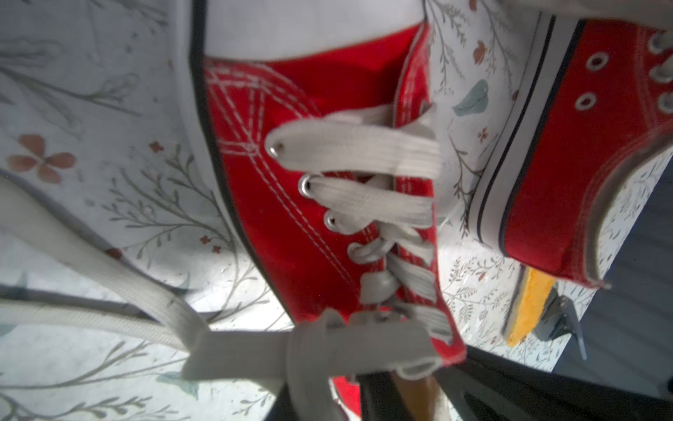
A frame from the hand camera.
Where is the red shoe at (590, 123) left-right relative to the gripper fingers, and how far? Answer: 0.144 meters to the right.
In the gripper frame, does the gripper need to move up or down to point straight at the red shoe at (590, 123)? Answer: Up.
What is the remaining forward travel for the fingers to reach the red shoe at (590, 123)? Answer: 0.078 meters.
